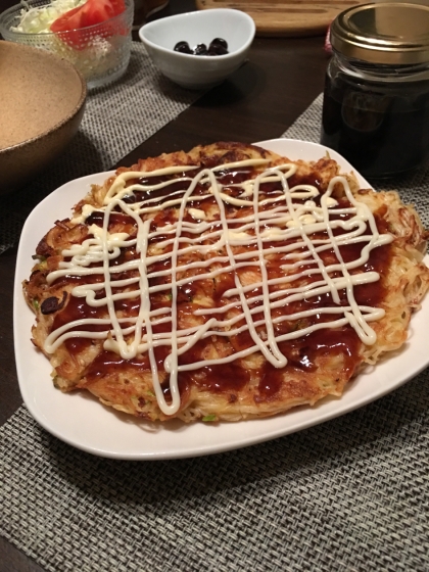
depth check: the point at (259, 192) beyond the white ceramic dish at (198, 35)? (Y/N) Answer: N.
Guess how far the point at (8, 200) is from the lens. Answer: The camera is 55.9 centimetres from the point at (8, 200).
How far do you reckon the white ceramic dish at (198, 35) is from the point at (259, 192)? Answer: My estimate is 28.3 centimetres.
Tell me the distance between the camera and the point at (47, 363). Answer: Its depth is about 41.2 centimetres.
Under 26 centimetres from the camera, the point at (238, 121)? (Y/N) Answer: N.
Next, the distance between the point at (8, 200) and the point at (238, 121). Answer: I get 20.0 centimetres.
